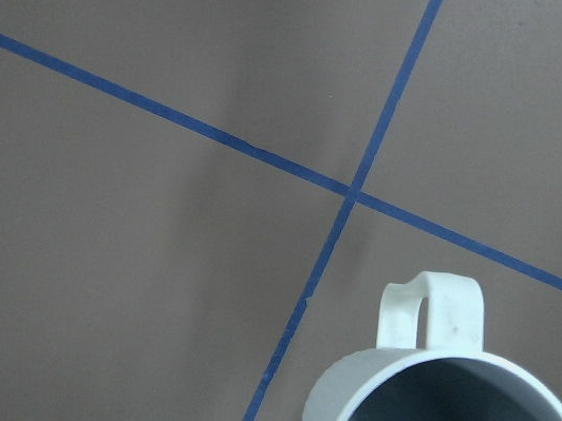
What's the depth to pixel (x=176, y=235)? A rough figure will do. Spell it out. seventeen inches
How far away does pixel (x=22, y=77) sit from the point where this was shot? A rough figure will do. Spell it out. sixteen inches
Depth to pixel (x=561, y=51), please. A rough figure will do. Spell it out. sixteen inches
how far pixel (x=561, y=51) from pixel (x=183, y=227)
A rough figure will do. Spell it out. fourteen inches
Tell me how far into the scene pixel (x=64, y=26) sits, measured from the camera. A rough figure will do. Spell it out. sixteen inches
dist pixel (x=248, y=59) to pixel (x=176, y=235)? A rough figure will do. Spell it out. six inches
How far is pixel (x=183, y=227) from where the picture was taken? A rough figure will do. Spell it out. seventeen inches
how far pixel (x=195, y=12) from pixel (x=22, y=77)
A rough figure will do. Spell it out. six inches
